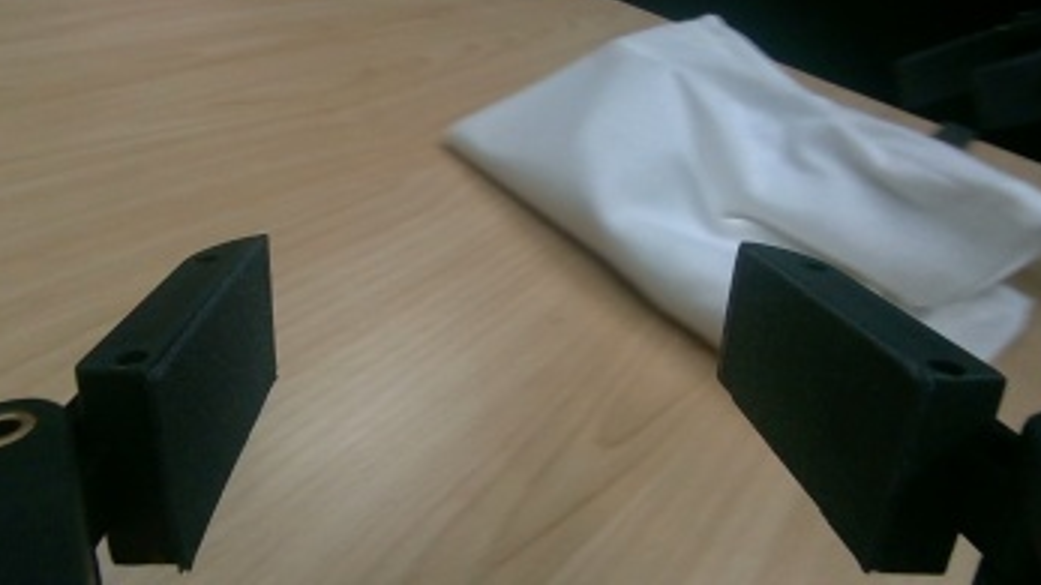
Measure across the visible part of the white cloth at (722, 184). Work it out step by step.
Physical size ≈ 21.5 cm
Endpoints: (535, 84), (1012, 338)
Size in the image = √((1012 - 535)² + (338 - 84)²) = 540 px
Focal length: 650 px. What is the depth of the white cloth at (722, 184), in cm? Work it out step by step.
Depth = focal length × physical size / size in the image = 650 × 21.5 / 540 = 25.9 cm
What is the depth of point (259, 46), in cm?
36.9
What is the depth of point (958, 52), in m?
0.29
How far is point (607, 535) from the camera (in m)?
0.16
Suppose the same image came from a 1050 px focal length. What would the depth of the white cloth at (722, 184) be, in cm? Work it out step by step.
Depth = focal length × physical size / size in the image = 1050 × 21.5 / 540 = 41.8 cm
